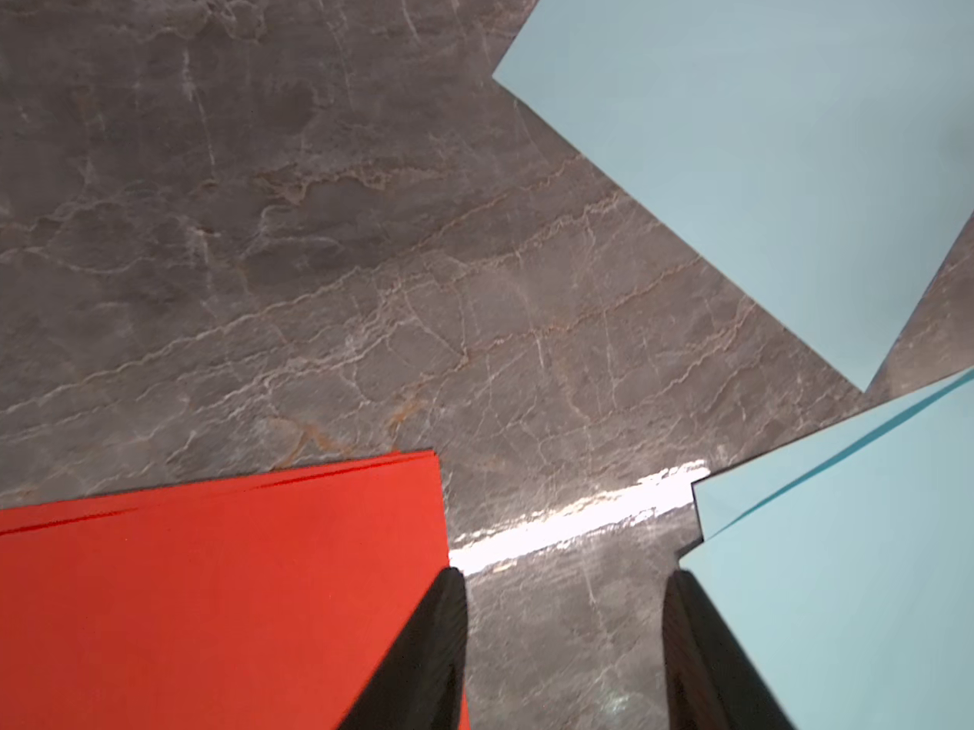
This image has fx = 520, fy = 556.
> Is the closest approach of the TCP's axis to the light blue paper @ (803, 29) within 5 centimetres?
nope
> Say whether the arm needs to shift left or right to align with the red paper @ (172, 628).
left
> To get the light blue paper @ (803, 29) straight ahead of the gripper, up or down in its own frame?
up
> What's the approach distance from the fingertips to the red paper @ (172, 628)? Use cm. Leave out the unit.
3.9
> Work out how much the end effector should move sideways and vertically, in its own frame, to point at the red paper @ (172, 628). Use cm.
12.0 to the left, 6.8 down
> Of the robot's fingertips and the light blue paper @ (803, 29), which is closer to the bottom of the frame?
the robot's fingertips
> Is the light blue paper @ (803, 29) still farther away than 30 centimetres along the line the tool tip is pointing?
nope
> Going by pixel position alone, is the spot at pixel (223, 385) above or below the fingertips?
above
